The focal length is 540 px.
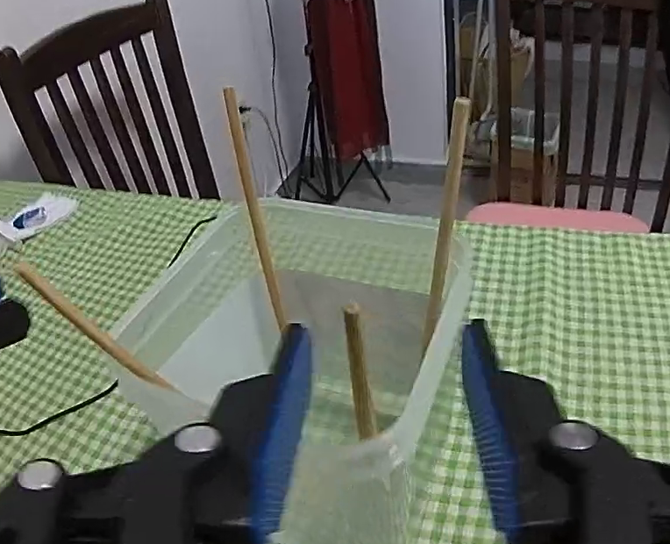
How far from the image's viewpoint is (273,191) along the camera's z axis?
1.906m

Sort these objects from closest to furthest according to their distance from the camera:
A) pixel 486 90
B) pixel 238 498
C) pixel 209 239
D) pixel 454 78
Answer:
pixel 238 498 < pixel 209 239 < pixel 454 78 < pixel 486 90

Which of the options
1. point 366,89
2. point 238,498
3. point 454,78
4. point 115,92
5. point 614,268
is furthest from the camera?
point 454,78

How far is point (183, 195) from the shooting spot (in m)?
1.086

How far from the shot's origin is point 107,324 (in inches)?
20.15

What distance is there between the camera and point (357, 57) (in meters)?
1.553

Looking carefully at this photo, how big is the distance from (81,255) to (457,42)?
1711 mm

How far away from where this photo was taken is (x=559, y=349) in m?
0.413

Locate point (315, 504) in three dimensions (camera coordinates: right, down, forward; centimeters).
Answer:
(-1.1, 11.2, 24.2)

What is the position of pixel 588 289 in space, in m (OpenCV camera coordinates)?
(0.231, 0.021, 0.460)

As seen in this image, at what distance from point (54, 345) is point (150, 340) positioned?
0.996 feet

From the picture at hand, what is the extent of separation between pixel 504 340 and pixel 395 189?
64.10 inches

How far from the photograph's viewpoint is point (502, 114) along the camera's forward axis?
3.210 ft

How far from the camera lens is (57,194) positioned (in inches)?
29.00

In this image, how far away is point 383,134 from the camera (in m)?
1.766

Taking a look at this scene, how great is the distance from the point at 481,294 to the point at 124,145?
2.391 ft

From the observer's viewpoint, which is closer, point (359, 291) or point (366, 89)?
point (359, 291)

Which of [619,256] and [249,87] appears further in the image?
[249,87]

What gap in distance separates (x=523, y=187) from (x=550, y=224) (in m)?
0.802

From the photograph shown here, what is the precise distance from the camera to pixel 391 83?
70.53 inches

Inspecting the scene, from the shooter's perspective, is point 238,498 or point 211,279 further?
point 211,279

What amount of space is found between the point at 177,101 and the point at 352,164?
3.423 feet

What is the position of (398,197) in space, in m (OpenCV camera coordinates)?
(0.235, -0.273, 1.978)
